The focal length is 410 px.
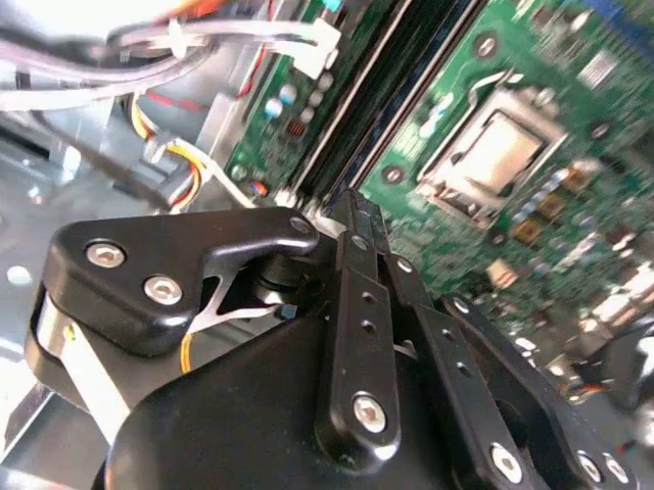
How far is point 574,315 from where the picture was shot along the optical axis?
25.0 cm

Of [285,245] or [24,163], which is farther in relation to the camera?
[24,163]

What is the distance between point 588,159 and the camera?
213 millimetres

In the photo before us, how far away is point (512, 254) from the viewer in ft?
0.799

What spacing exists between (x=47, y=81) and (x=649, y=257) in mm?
306

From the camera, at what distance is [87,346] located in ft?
0.230

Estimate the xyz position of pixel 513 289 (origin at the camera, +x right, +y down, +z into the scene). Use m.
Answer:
(0.120, 0.030, 0.257)

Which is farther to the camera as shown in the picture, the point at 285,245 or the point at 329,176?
the point at 329,176

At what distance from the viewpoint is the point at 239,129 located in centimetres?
22.0

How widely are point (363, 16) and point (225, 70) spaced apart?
0.079 m

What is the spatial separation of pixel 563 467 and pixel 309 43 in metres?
0.160

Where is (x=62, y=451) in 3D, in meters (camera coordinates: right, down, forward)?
(-0.118, 0.095, 0.180)

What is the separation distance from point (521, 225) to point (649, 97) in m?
0.084

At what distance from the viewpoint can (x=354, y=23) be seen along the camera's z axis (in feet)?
0.566

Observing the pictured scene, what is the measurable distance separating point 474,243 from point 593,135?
0.082 metres

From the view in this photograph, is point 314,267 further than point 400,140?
No

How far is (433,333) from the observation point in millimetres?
93

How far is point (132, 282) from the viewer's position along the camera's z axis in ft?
0.238

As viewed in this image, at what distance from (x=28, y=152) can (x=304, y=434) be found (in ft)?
0.808

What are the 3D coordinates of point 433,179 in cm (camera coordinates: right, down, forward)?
(5.9, -3.4, 22.0)

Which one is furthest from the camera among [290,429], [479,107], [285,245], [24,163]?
[24,163]

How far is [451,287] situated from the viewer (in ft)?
0.849

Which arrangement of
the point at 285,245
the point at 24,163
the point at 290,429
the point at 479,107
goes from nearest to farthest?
the point at 290,429, the point at 285,245, the point at 479,107, the point at 24,163
